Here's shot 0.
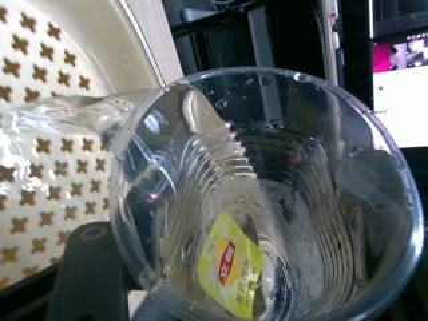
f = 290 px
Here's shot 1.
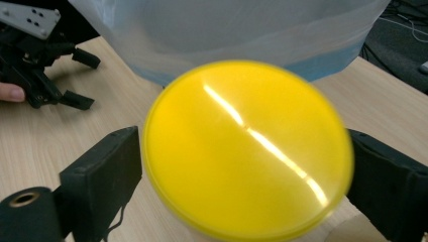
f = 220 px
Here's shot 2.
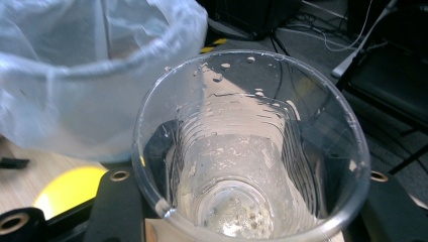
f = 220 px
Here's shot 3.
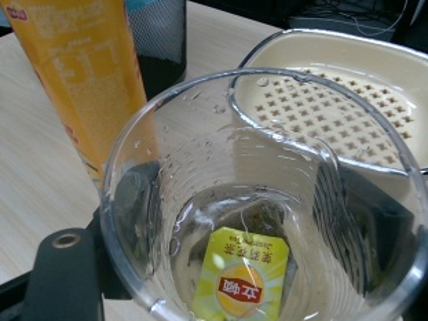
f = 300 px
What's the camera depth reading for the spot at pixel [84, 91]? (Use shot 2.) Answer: Around 20.1 centimeters
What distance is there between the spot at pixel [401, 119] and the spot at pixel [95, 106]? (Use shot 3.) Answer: Around 21.6 centimeters
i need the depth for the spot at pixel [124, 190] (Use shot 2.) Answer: Around 6.4 centimeters
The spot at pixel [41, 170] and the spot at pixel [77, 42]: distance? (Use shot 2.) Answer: Around 24.9 centimeters
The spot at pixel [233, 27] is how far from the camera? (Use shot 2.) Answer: Around 178.5 centimeters
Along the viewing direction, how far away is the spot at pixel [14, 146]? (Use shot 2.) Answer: Around 43.7 centimeters
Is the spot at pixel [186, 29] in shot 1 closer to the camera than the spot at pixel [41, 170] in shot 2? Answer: Yes
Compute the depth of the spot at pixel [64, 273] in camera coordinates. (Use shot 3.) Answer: Around 5.9 centimeters
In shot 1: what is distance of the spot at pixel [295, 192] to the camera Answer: Around 6.5 centimeters
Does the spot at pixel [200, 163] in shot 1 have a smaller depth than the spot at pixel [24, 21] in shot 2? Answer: Yes
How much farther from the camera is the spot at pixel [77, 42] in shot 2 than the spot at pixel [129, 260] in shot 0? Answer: 29.4 centimeters
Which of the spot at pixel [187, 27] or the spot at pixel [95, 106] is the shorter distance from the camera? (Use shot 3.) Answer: The spot at pixel [95, 106]
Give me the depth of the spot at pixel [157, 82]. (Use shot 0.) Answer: Around 15.8 centimeters
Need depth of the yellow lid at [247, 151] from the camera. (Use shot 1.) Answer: Around 7.2 centimeters
